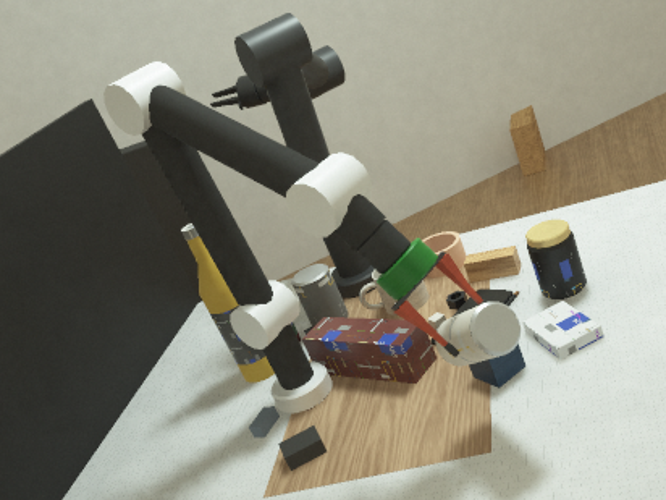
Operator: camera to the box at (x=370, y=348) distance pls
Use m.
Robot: 1.22
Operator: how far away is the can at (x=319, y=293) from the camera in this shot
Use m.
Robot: 1.44
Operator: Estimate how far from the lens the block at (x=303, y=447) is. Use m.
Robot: 1.13
